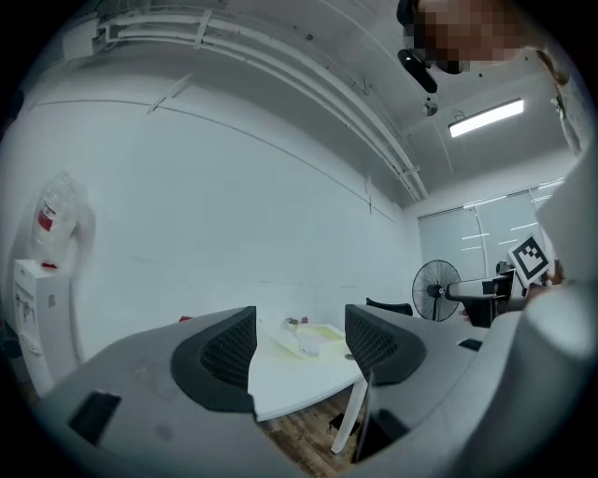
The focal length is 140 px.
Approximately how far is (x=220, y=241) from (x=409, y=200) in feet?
10.823

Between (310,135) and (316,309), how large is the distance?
1.714 m

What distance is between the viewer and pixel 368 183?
5.999 feet

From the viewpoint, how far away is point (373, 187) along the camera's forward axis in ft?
6.297

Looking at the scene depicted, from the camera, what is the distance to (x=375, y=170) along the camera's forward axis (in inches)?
83.00

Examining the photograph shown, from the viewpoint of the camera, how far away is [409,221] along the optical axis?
2.387 m

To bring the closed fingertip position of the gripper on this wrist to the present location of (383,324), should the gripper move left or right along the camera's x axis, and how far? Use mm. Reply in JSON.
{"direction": "right", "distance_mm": 33}

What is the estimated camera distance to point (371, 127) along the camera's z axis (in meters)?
1.292

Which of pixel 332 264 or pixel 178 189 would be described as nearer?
pixel 178 189

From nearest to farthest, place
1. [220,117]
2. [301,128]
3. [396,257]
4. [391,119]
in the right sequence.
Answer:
[220,117]
[301,128]
[391,119]
[396,257]

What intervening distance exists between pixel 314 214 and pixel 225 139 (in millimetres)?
906

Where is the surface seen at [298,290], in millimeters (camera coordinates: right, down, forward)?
(-15, 379, 966)

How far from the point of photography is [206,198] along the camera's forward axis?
0.731 m

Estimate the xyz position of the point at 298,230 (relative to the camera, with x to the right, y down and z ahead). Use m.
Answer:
(-0.016, -0.057, 1.054)

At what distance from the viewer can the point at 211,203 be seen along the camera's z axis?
74.7 centimetres

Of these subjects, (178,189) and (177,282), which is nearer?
(177,282)

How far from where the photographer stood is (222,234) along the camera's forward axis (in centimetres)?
76.0

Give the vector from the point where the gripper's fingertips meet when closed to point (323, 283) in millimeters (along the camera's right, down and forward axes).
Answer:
(178, 316, 989)

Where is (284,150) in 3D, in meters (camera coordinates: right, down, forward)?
(-0.141, -0.757, 1.109)

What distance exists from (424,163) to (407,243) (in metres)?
1.718

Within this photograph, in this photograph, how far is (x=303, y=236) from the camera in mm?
1068

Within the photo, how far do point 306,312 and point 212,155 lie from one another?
4.231 feet

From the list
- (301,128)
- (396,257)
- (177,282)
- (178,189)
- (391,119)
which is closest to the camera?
(177,282)

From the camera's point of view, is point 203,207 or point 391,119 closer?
point 203,207

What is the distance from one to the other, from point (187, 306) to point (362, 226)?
1.691m

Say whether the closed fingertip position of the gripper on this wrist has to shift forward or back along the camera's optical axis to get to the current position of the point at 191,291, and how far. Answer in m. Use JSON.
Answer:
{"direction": "forward", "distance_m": 0.502}

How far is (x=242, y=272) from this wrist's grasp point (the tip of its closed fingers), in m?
0.777
